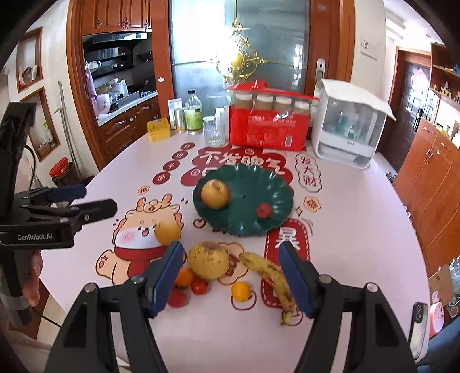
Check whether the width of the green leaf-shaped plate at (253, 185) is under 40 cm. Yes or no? yes
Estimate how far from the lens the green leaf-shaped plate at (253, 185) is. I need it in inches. 18.1 in
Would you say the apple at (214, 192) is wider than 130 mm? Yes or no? no
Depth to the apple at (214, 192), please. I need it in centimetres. 37.4 cm
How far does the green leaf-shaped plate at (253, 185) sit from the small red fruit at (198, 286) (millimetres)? 289 mm
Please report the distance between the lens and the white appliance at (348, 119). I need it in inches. 18.1 in
